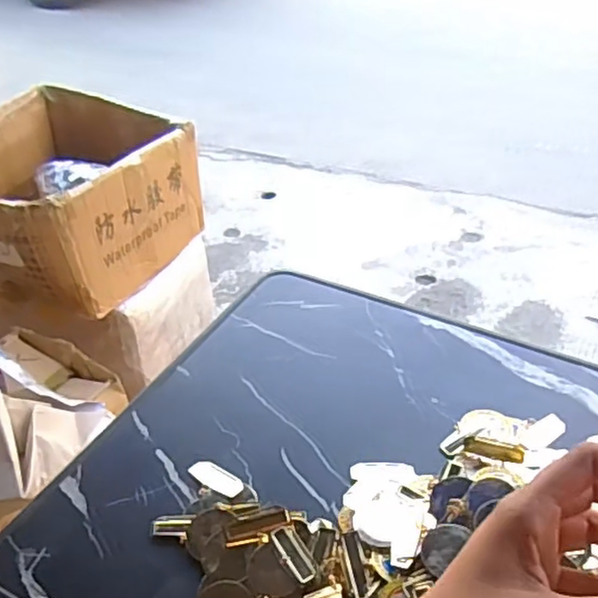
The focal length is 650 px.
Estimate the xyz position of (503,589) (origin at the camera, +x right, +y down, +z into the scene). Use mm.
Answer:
(86, 122, 254)

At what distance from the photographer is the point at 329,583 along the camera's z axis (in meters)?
0.366

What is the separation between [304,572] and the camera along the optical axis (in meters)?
0.367

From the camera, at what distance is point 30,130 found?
4.239ft

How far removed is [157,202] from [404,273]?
100.5cm

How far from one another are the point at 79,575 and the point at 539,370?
0.386 m

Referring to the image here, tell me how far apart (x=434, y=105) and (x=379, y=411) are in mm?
2355

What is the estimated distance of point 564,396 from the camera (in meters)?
0.509

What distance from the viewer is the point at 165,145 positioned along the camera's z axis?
117.7 cm

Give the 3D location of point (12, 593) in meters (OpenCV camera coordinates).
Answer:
(-0.178, 0.183, 0.379)

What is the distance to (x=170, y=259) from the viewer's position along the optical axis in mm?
1257

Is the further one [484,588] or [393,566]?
[393,566]

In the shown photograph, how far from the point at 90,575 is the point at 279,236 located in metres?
1.869

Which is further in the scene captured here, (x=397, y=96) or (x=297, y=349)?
(x=397, y=96)

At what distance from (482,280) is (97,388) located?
132.6 cm

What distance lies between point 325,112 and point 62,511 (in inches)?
101.12

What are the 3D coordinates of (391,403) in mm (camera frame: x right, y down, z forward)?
(75, 86, 510)

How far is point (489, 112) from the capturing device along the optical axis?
263.6 centimetres

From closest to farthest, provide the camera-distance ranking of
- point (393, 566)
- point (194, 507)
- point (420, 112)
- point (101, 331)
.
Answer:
1. point (393, 566)
2. point (194, 507)
3. point (101, 331)
4. point (420, 112)

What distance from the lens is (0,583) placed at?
0.385 meters

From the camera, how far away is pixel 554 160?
96.68 inches

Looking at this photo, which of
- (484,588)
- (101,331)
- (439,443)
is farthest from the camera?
(101,331)
